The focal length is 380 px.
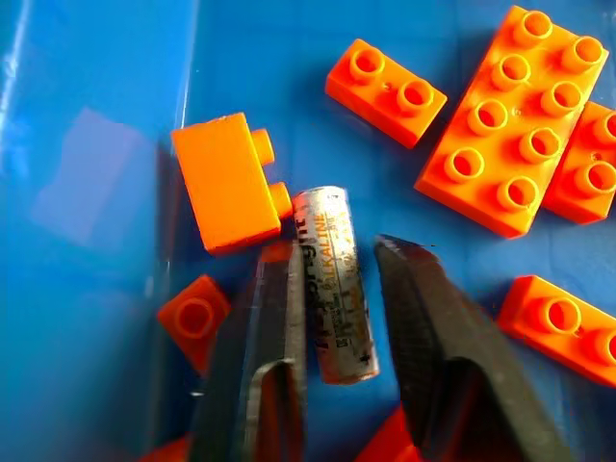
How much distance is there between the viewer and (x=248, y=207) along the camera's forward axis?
9.2 cm

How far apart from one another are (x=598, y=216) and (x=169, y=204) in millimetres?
119

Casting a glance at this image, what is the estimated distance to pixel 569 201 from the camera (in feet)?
0.348

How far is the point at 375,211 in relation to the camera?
111 millimetres

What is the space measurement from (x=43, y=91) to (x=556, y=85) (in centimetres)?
12.3

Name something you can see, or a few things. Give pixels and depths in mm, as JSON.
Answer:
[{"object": "battery", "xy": [334, 283], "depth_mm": 94}, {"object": "small brick", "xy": [226, 184], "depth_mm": 92}]

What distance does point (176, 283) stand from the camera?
101mm

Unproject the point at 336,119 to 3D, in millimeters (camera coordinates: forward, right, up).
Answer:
(116, 10, 34)

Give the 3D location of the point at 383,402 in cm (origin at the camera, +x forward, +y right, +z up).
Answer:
(10.0, 2.1, -4.6)

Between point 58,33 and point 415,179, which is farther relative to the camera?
point 415,179

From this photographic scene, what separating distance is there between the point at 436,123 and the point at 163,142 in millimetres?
80

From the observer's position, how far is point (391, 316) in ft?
0.261

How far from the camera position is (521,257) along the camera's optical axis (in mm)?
109

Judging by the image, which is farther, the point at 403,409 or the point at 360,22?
the point at 360,22

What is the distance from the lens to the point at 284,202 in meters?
0.098

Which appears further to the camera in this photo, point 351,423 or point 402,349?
point 351,423

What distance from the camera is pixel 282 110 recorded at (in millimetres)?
116
